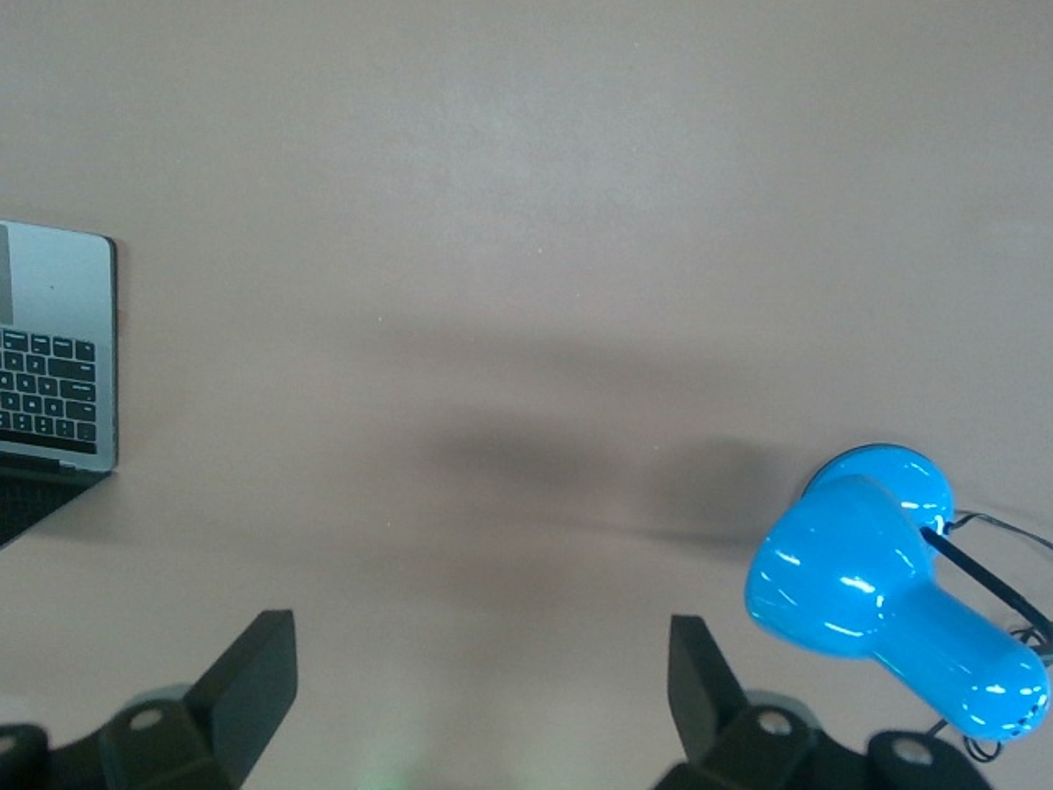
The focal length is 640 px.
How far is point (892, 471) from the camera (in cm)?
57.1
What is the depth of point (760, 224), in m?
0.53
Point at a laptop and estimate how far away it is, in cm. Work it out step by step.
Pixel: (56, 272)
Opposite edges: (58, 229), (58, 507)
Apparent span = 507 − 229 = 278 px
True span ≈ 23.2 cm
Depth = focal length × true span ÷ apparent span = 640 × 23.2 ÷ 278 = 53.4 cm
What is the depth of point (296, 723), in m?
0.65
